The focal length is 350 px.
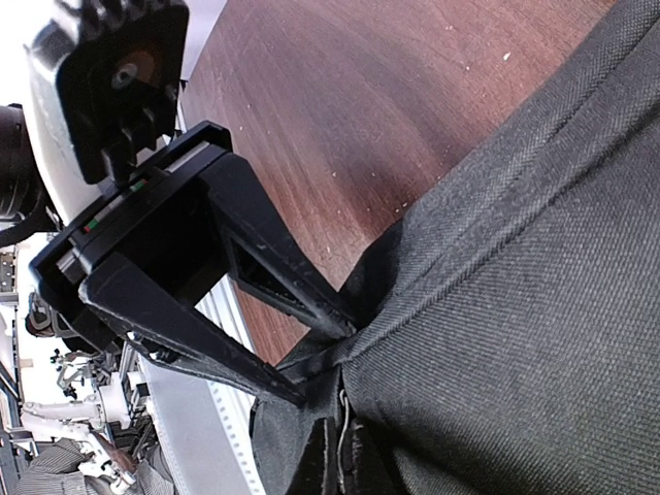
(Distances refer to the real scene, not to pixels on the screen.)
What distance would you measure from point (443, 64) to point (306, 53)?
0.412 feet

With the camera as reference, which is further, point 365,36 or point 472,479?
point 365,36

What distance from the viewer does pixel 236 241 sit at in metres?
0.127

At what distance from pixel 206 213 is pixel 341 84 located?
13.7cm

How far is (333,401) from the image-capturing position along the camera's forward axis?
0.347ft

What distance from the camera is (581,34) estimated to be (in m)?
0.108

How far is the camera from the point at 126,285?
0.311 ft

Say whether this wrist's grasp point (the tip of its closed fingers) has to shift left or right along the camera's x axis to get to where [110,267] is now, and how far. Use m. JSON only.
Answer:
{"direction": "left", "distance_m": 0.073}

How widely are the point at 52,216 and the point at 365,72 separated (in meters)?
0.197

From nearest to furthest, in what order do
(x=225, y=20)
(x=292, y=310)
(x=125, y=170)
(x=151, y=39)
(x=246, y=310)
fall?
(x=151, y=39) → (x=125, y=170) → (x=292, y=310) → (x=246, y=310) → (x=225, y=20)

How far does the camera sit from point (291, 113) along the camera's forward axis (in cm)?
25.5

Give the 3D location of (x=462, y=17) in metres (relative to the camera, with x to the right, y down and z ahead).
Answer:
(0.067, -0.121, 0.150)

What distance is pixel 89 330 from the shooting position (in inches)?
4.57

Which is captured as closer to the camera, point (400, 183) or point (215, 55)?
point (400, 183)

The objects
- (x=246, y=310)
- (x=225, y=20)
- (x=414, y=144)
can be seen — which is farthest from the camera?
(x=225, y=20)

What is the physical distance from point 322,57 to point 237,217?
17.2 centimetres

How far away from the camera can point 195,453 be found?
0.445 metres

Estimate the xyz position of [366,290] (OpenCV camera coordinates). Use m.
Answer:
(0.011, 0.016, 0.123)

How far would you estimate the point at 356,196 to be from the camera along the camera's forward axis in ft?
0.681

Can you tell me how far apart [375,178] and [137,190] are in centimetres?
12.8

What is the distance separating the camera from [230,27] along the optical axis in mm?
347

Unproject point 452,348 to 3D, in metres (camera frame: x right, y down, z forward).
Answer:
(0.028, 0.024, 0.078)

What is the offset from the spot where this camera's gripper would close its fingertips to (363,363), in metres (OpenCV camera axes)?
(0.007, -0.018, 0.011)

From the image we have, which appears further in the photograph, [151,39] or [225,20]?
[225,20]

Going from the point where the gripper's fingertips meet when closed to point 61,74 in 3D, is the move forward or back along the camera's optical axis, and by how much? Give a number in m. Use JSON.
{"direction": "back", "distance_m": 0.046}

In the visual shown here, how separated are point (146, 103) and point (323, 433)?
9.7 cm

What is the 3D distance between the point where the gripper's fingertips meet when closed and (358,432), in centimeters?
1.5
